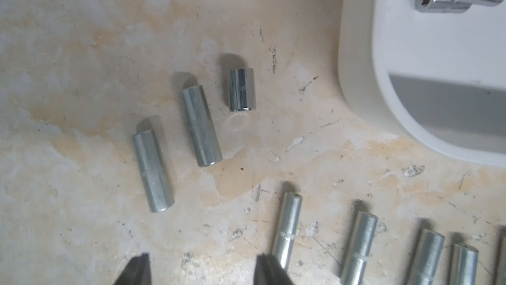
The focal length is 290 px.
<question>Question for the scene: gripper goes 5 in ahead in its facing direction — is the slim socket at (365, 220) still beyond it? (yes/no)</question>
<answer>No.</answer>
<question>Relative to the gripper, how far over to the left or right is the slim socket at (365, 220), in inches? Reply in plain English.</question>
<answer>The side offset from the fingertips to the slim socket at (365, 220) works out to 3.9 in to the right.</answer>
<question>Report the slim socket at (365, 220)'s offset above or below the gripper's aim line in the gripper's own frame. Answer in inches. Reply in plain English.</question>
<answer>For the arm to point straight at the slim socket at (365, 220), its up/down shift in the gripper frame is 2.3 in down.</answer>
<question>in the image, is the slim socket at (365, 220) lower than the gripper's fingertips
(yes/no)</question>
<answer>No.</answer>
